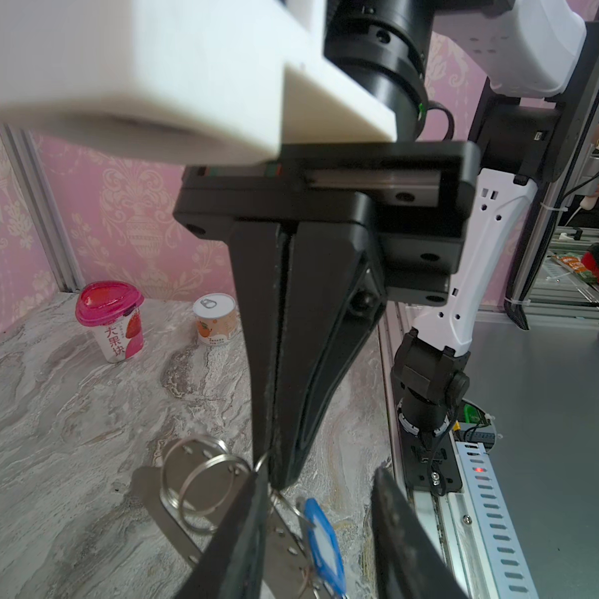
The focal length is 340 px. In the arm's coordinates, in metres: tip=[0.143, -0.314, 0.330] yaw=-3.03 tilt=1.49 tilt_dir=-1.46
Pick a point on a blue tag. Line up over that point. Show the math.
Blue tag: at (331, 568)
Spot straight below the gripper: (313, 540)
Gap right in the picture ≈ 0.007 m
Gap up in the picture ≈ -0.005 m
Picture right, in the arm's axes = (cos(yaw), sin(yaw)) = (cos(-3.03), sin(-3.03)) = (-0.994, -0.111)
Picture up, in the arm's axes = (-sin(yaw), cos(yaw)) = (0.111, -0.994)
Move = gap right × picture right + gap up × picture up = 0.007 × (-0.994, -0.111) + (-0.005) × (0.111, -0.994) = (-0.008, 0.004) m
Goal = tip + move = (0.143, -0.314) + (-0.008, 0.004) = (0.135, -0.310) m
Length of the move = √((-0.008)² + 0.004²) = 0.009 m
Lined up already (within 0.02 m)? 0.009 < 0.02, so yes
